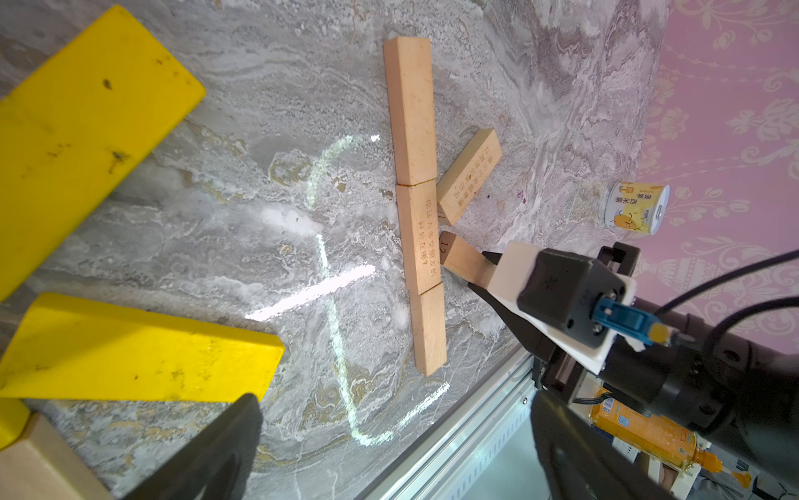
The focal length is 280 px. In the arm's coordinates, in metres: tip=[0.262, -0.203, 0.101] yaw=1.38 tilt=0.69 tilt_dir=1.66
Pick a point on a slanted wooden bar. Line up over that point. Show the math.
Slanted wooden bar: at (469, 175)
Where the gripper would land: (300, 301)
Error right in the picture ≈ 0.129 m
Error up in the picture ≈ 0.062 m
Picture right, in the arm's axes = (cos(yaw), sin(yaw)) = (cos(1.38), sin(1.38)) = (0.190, 0.982)
Picture up, in the arm's axes = (-sin(yaw), cos(yaw)) = (-0.982, 0.190)
Move = error right × picture right + error up × picture up = 0.129 × (0.190, 0.982) + 0.062 × (-0.982, 0.190) = (-0.036, 0.138) m
Target = tip + move = (0.262, -0.203) + (-0.036, 0.138) = (0.226, -0.065) m
Distance to move = √((-0.036)² + 0.138²) = 0.143 m
Lined up before the move (within 0.02 m)? 0.143 ≥ 0.02, so no
